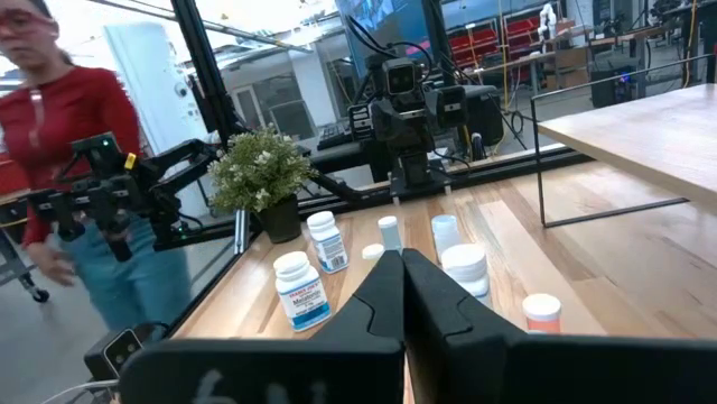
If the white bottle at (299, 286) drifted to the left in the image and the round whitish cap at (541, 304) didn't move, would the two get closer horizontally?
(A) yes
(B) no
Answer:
(B)
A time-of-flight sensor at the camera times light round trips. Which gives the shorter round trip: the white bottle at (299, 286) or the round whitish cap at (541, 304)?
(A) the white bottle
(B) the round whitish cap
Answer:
(B)
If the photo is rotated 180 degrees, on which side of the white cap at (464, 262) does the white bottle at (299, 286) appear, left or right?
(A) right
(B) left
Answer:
(A)
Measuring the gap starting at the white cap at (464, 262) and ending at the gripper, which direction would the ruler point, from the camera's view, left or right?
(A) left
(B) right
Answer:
(A)
